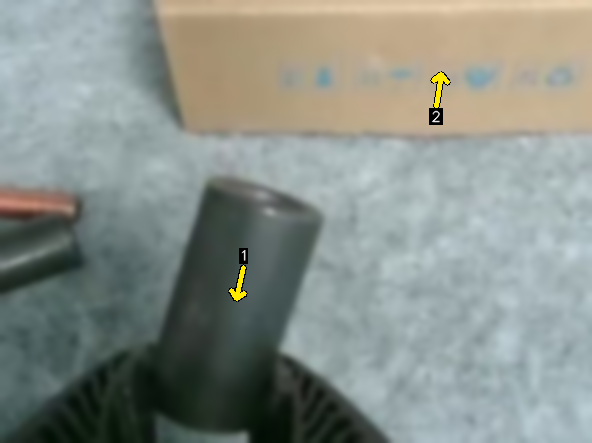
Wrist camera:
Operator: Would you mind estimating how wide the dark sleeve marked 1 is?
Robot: 0.7 inches
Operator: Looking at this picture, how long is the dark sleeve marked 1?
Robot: 1.5 inches
